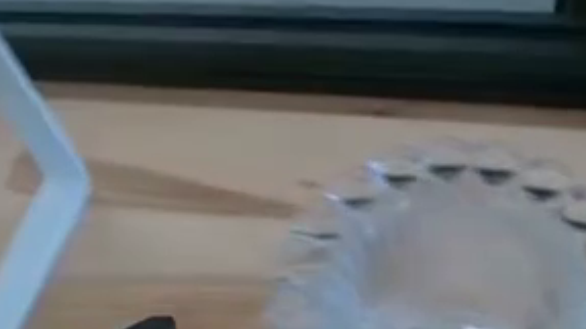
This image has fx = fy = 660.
how far away is the spot at (178, 323) from the camera in this shot
Measure in cm. Round it. Digits only.
Answer: 17
I'd like the distance from the camera to the spot at (123, 195). Measure in cm. Round it. Digits only.
Answer: 21
what depth is the spot at (64, 254) at
Measure in cm. Round it. Digits only.
Answer: 20
In the actual world, the spot at (64, 254) is how far from the spot at (5, 109) (cm)? Round it. Digits only.
Answer: 4
